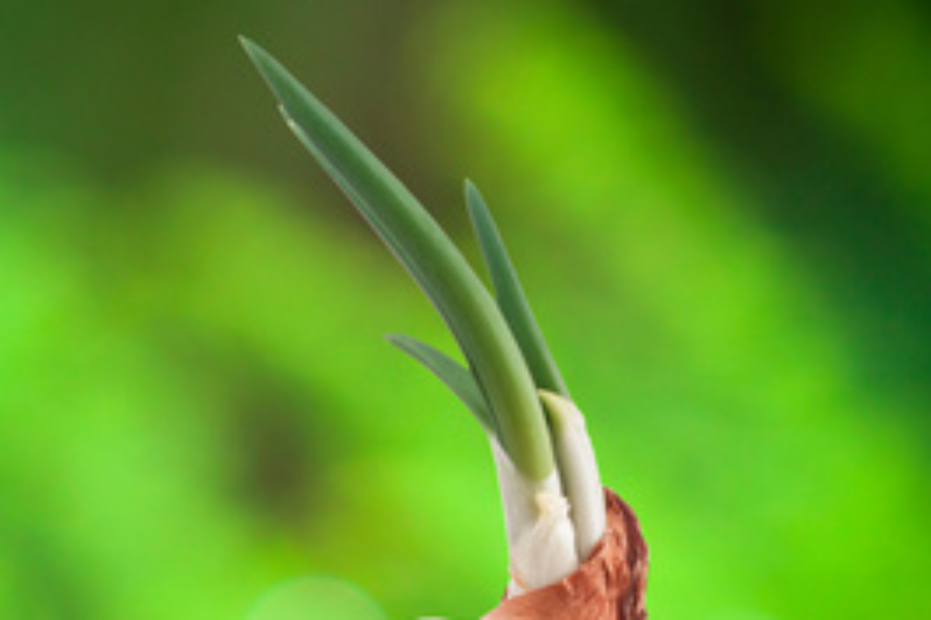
Question: Estimate the distance from the camera to the onion at (561, 558). Round it. Use a full sentence.
Answer: The distance from the camera to the onion at (561, 558) is 0.37 m.

Question: How long would the green shoot at (428, 271) be if I held it up to a ruler? Round it. Use a full sentence.
Answer: At its longest, the green shoot at (428, 271) measures roughly 0.08 m.

Question: How far off is the green shoot at (428, 271) from whoever took this picture? Round it. Use a full sentence.
Answer: The distance from the camera to the green shoot at (428, 271) is 0.36 m.

